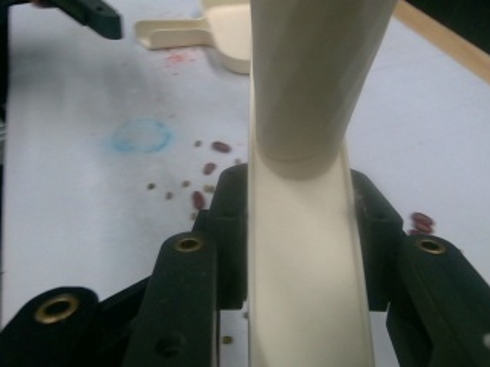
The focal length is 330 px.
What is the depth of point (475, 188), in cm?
28.1
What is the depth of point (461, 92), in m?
0.373
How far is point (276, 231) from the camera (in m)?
0.083
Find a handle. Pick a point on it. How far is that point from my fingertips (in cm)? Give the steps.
Where the fingertips would meet: at (290, 202), depth ≈ 11.2 cm
Handle: at (182, 32), depth ≈ 37.7 cm
Ahead = object depth - fingertip depth = 37.7 - 11.2 = 26.5 cm
Right of the fingertips ≈ -10.1 cm
Down from the fingertips ≈ -17.8 cm
Distance = √(ahead² + right² + down²) = √(26.5² + (-10.1)² + (-17.8)²) = 33.5 cm
